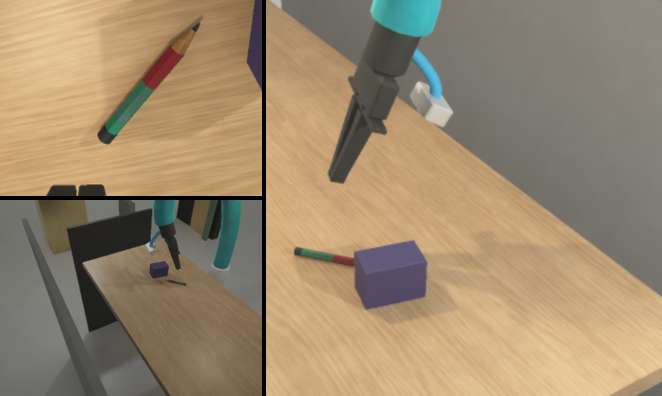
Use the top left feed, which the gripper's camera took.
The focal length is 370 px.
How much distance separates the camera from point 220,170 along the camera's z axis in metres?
0.270

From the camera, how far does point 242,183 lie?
276mm

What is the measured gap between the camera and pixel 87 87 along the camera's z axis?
23.1 centimetres

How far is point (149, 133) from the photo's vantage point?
0.825 feet

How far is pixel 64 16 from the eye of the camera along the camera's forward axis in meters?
0.204

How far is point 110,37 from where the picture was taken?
21.1 centimetres

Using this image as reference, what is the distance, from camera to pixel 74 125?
24.8cm

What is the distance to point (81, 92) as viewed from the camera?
233 millimetres
